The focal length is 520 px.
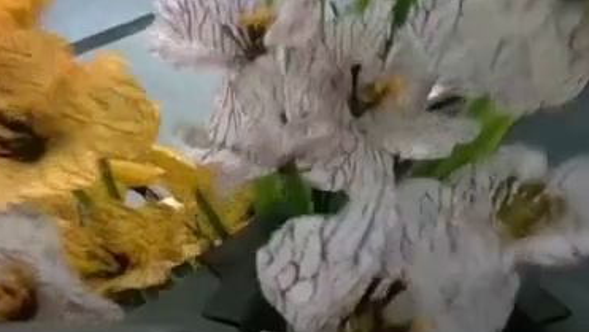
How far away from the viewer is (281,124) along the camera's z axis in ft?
0.272

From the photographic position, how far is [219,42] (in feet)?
0.301

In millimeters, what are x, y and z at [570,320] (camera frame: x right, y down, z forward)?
(32, 18, 59)

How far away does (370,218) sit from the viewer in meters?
0.073

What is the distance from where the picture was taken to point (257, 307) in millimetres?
67

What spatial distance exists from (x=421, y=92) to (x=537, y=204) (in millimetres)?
24

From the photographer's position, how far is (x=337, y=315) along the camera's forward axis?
0.232ft

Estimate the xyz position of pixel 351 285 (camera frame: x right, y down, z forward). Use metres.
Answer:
(0.008, 0.016, 0.070)

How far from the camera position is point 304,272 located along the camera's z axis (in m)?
0.071

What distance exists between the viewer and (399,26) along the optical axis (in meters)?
0.081

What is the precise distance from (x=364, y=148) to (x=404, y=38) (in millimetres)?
19

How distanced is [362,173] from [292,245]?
0.053 feet

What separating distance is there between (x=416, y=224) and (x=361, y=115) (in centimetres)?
2.0

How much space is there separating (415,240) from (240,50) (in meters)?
0.044

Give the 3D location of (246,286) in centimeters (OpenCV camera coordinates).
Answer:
(-0.6, 1.6, 6.9)

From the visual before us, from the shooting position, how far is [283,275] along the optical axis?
7.1 centimetres

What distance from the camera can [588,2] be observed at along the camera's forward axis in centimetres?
7.5

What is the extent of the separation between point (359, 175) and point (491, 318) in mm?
27

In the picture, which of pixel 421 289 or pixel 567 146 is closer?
pixel 421 289
